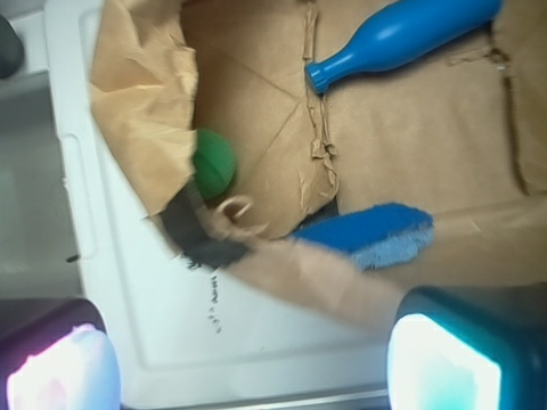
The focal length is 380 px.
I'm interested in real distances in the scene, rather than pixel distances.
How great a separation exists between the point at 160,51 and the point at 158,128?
34mm

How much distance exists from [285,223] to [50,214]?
0.225m

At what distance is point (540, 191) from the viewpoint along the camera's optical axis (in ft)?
0.710

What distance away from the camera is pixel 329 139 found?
0.223 meters

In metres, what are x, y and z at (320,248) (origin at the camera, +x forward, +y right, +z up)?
(0.111, 0.014, -0.013)

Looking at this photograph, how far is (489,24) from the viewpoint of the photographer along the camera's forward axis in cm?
21.4

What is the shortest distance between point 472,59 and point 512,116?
0.040m

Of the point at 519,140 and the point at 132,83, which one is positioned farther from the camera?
the point at 519,140

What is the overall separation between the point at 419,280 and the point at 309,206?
0.074 meters

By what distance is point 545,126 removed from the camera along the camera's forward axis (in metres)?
0.215

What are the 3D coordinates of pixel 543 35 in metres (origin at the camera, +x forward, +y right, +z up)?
(0.216, 0.161, 0.100)

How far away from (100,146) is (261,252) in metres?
0.172

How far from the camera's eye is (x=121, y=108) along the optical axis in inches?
5.24

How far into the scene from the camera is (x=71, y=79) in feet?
0.766

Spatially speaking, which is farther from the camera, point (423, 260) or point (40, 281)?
point (40, 281)

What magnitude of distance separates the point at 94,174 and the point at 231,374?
0.513 feet

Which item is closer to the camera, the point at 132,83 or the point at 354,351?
the point at 132,83

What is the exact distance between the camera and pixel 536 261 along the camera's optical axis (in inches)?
8.26

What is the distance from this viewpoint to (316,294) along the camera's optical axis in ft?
0.377

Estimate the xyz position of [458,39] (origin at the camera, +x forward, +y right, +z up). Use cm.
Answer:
(21.6, 10.8, 9.6)

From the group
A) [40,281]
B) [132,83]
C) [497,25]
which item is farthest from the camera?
[40,281]

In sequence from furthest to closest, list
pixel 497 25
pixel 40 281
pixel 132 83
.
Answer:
1. pixel 40 281
2. pixel 497 25
3. pixel 132 83

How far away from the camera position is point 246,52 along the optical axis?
0.222 m
